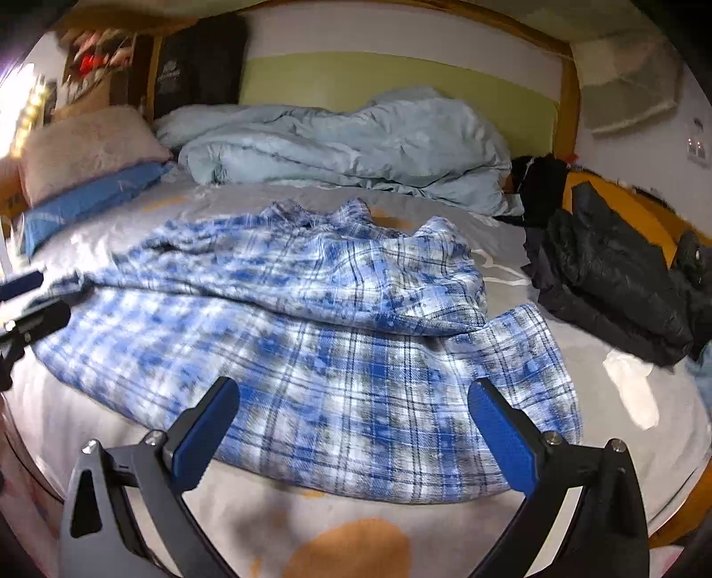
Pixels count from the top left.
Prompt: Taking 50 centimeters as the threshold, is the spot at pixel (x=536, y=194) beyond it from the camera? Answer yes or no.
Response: yes

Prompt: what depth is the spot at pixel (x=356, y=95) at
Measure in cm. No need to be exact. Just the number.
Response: 89

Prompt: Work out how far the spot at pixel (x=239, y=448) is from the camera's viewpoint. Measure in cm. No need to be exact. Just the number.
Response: 13

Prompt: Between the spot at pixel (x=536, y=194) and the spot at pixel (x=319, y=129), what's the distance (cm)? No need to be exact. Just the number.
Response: 75

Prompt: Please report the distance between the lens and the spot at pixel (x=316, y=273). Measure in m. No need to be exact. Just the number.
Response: 0.31

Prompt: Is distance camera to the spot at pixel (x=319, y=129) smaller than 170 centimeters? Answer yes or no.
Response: yes

